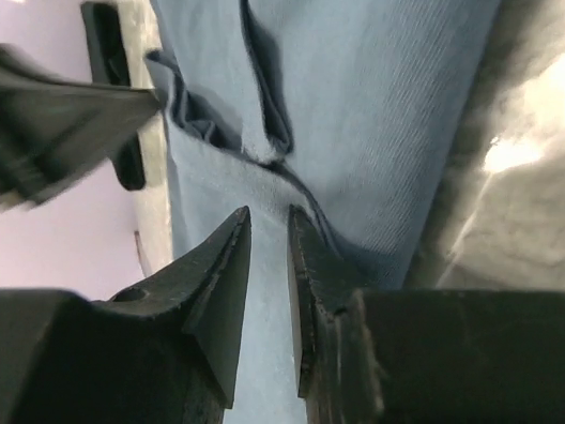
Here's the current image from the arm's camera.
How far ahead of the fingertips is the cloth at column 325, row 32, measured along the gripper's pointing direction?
Estimated 16 mm.
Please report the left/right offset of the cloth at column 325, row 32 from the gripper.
Estimate: 16 mm to the right.
